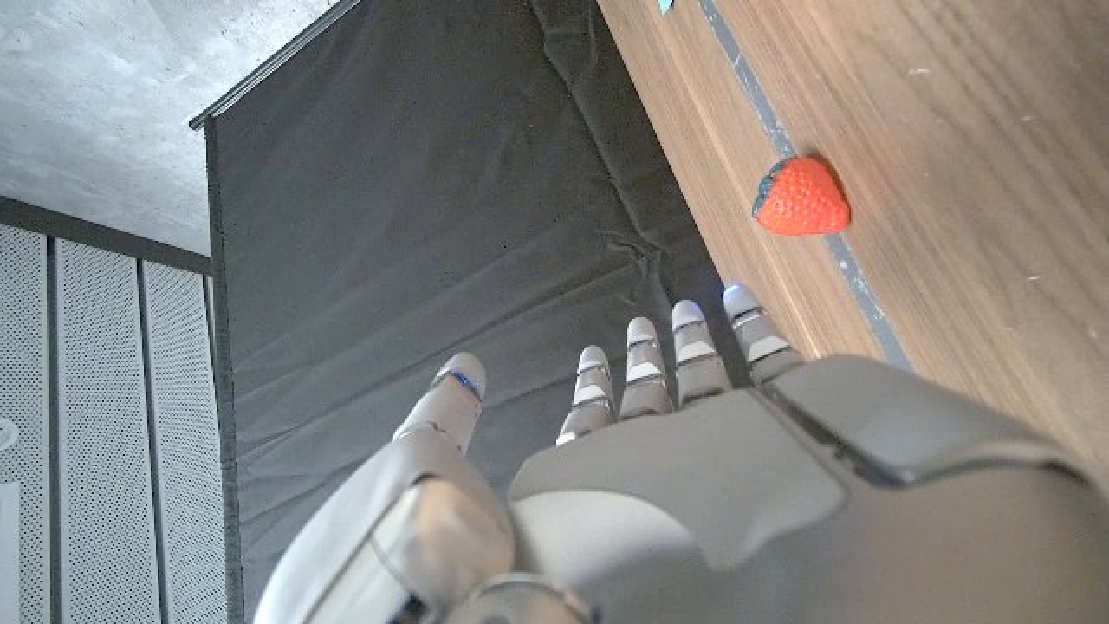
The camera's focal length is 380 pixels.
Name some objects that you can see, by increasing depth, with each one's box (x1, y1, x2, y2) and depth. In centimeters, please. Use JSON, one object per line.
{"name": "red toy strawberry", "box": [752, 158, 849, 236], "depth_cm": 21.6}
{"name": "black fabric curtain", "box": [206, 0, 735, 619], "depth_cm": 62.7}

